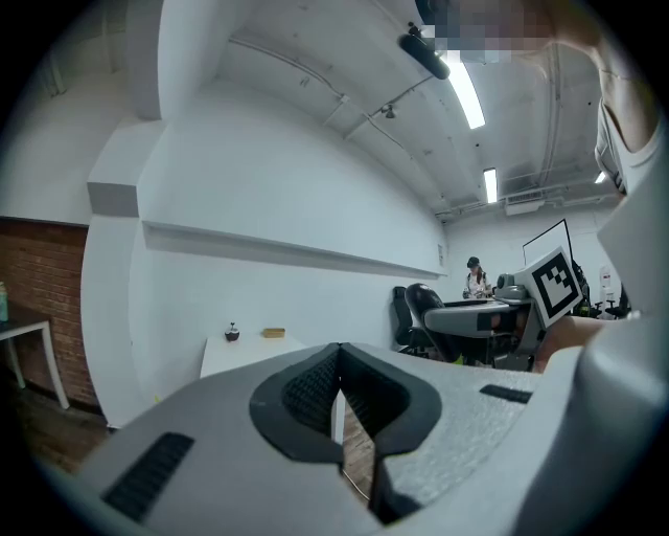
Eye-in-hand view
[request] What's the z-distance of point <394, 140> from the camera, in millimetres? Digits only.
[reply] 1681
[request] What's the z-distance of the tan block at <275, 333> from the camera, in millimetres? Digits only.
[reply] 1096
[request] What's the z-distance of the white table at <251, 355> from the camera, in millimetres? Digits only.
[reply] 751
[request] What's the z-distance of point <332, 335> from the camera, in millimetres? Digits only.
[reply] 1556
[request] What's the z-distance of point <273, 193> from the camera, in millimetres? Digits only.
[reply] 1159
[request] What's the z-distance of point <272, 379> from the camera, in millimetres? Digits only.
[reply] 60
